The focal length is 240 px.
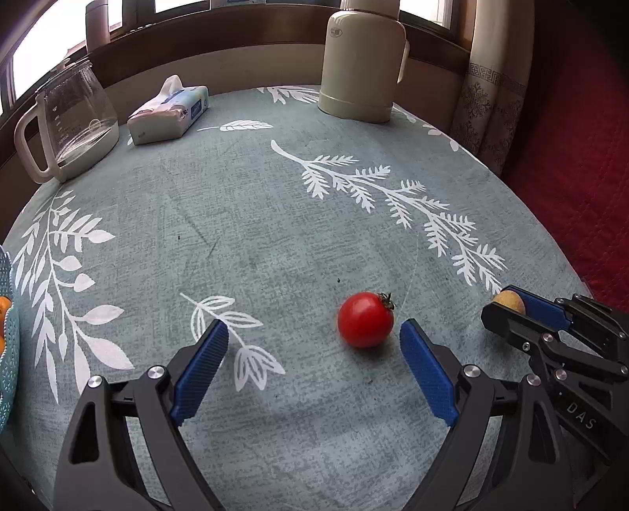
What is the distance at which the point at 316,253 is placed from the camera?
6.30 inches

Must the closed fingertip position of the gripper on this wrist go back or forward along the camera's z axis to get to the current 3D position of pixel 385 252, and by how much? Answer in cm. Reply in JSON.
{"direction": "forward", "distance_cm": 3.3}

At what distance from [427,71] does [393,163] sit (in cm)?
64.7

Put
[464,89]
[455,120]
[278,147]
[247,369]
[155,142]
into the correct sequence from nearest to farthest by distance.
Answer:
[247,369] → [278,147] → [155,142] → [464,89] → [455,120]

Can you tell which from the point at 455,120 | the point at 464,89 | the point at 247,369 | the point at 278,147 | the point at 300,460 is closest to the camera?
the point at 300,460

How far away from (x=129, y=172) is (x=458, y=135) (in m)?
0.980

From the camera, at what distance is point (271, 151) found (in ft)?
0.765

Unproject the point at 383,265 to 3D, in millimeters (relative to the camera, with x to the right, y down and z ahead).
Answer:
(48, 6, 156)

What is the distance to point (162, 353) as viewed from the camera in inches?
4.34

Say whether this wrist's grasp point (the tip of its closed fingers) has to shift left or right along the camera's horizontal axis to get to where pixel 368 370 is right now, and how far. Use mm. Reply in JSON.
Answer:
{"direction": "right", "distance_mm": 30}

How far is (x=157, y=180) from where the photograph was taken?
202mm

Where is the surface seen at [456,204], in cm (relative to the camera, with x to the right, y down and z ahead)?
(14.5, -5.4, 20.8)

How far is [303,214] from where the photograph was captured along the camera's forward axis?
0.182m

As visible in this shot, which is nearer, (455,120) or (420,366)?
(420,366)

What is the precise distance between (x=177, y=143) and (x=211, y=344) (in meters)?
0.268

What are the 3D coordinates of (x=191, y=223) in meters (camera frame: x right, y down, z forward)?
(-0.094, -0.026, 0.170)

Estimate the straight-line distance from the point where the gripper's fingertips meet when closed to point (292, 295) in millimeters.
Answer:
20

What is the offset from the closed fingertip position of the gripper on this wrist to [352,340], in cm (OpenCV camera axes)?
(2.0, 0.7, -1.6)

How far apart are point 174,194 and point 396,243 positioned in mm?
193

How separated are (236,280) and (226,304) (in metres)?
0.017

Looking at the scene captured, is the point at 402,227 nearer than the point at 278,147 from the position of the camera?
Yes

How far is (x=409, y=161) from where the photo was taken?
0.249 metres

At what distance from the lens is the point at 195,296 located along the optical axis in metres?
0.135

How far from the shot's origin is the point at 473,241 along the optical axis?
179mm

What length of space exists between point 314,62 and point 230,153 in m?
0.441

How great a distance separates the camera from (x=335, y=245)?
165mm

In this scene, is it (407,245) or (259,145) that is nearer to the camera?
(407,245)
